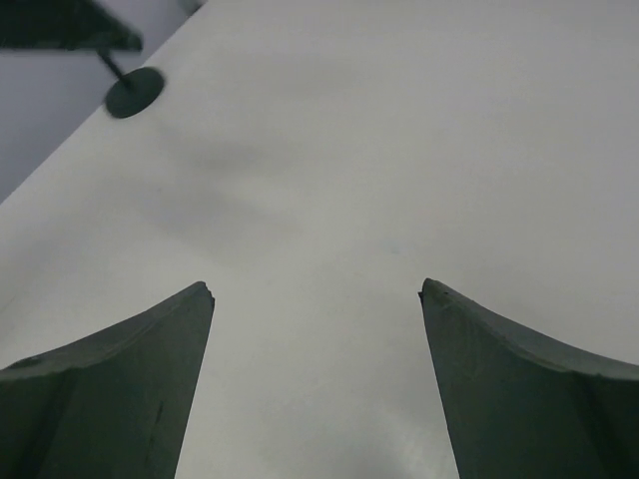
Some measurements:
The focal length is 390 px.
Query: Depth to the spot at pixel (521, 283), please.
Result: 28.8 centimeters
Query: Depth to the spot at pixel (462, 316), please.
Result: 10.8 centimeters
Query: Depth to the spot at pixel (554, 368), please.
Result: 6.9 centimeters
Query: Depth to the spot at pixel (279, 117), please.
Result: 49.5 centimeters
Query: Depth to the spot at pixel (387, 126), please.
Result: 42.3 centimeters
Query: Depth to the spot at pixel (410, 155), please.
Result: 39.1 centimeters
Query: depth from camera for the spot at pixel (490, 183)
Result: 34.4 centimeters
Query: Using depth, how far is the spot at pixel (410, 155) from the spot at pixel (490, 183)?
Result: 8.4 centimeters
